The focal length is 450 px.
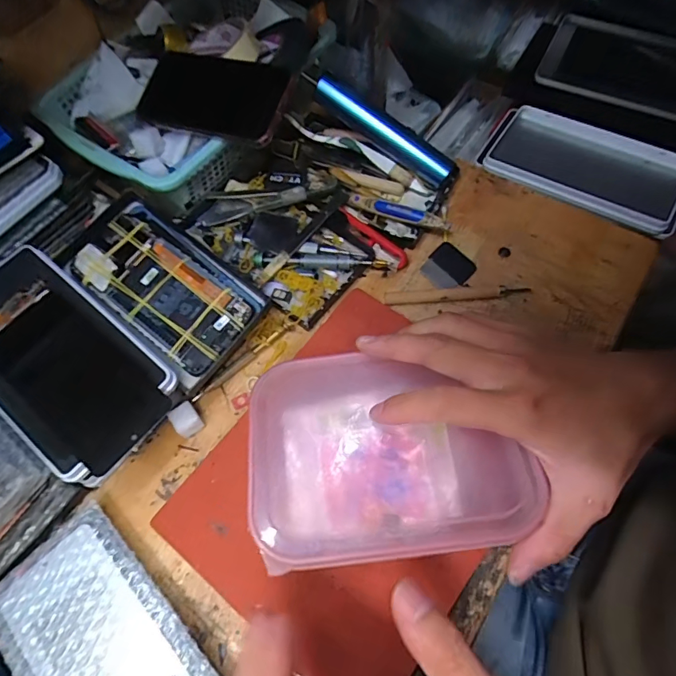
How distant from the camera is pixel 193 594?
0.31m

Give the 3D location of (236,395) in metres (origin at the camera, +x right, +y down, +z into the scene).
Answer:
(-0.084, 0.048, 0.371)

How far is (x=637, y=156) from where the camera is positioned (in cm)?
42.4

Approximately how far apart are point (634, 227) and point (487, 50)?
36.7 centimetres

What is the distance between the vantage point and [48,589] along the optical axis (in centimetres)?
29.5

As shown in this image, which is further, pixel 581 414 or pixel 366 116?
pixel 366 116

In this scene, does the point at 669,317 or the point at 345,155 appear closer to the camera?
the point at 345,155

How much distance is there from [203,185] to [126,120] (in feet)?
0.34

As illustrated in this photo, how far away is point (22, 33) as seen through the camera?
38.9cm

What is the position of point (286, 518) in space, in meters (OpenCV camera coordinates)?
(-0.033, 0.118, 0.293)

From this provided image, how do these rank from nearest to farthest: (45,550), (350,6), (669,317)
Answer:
(45,550), (350,6), (669,317)

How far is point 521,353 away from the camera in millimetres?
264

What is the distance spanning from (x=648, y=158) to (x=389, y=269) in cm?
26.8

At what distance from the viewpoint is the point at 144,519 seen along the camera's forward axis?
33.5cm

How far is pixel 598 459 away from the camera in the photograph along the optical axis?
9.57 inches

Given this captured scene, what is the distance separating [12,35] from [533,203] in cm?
48.3

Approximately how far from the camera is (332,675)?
27.8 centimetres

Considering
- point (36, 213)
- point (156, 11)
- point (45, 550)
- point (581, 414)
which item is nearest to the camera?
point (581, 414)

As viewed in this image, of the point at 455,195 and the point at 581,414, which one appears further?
the point at 455,195

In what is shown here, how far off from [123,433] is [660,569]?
1.257 ft

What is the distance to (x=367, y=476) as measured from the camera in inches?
11.85

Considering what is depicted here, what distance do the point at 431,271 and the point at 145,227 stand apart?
24.7 centimetres

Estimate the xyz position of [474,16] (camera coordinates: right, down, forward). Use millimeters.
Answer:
(176, -416, 581)
